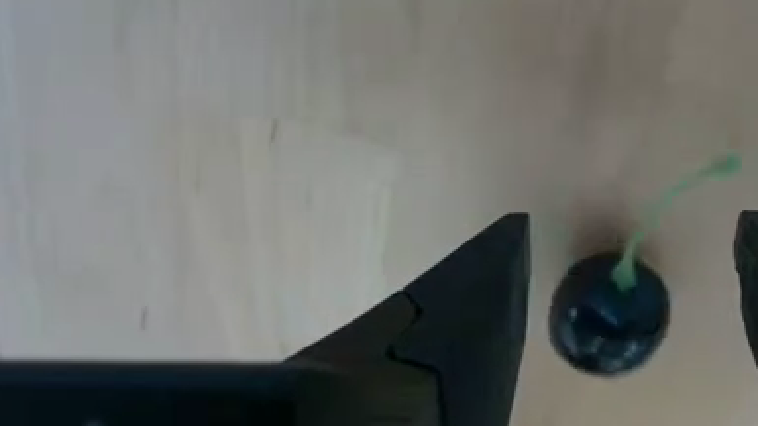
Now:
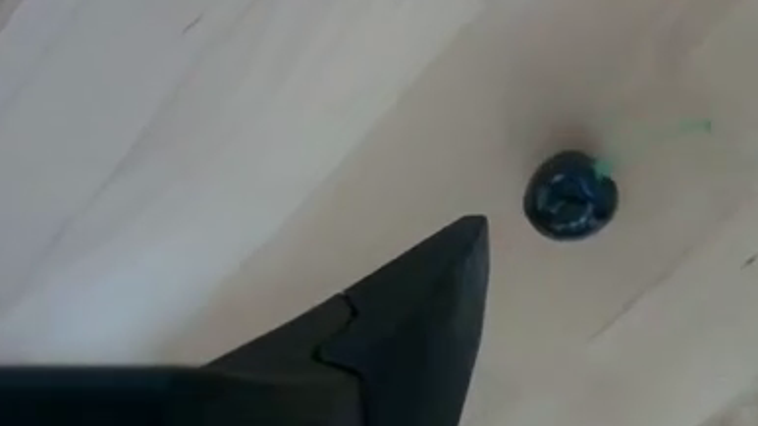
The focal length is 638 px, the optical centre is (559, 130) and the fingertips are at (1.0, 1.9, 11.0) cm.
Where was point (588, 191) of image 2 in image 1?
[613, 319]
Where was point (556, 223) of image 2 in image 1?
[609, 362]
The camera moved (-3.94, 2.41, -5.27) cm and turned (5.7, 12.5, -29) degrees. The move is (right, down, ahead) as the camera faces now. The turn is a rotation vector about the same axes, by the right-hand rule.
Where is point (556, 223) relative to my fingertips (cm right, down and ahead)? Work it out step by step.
In image 1: (609, 362)
Lens distortion: small
Without the rotation = (609, 362) rotated by (-5.7, -12.5, 29) degrees = (329, 401)
Disparity in x = 329 − 556 = -227 px
Pixels from centre = 329 − 559 = -230 px
Depth = (focal length × move right − pixels from centre × move ahead) / disparity = (638 × (-3.94) − (-230) × (-5.27)) / (-227) = (-2513.72 − 1212.1) / (-227) = -3725.82 / (-227) = 16.4 cm
Right of the camera = (x − centre x) × depth / focal length = (556 − 559) × 16.4 / 638 = -0.1 cm
Down from the camera = (y − centre y) × depth / focal length = (223 − 130) × 16.4 / 638 = 2.4 cm
Offset = (right, down, depth) − fingertips = (-0.1, 2.4, 16.4) − (1.0, 1.9, 11.0) = (-1.1, 0.5, 5.4) cm
Would closing now pinch that exact spot? no
